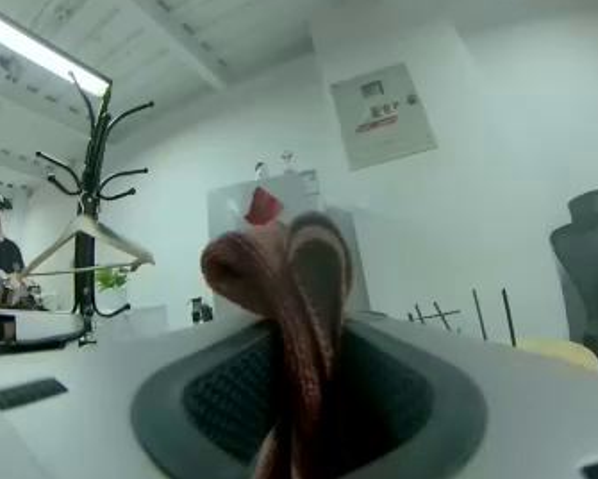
Q1. What's the depth to the point at (366, 25)?
1: 0.63 m
2: 1.36 m
A1. 2: 1.36 m

Q2. camera to the point at (350, 193) longer than camera to the point at (247, 40)?
1: Yes
2: No
A2. 2: No

Q3. What is the depth separation between the point at (415, 106) and the point at (206, 86), the farther of the two?
1: 0.92 m
2: 4.53 m
3: 1.57 m
4: 2.66 m
A3. 1: 0.92 m

Q4. Is the point at (420, 113) less than 0.96 m from the camera?
1: Yes
2: No
A4. 2: No

Q5. distance camera the point at (370, 108)
1: 0.55 m
2: 1.33 m
3: 0.86 m
A5. 2: 1.33 m

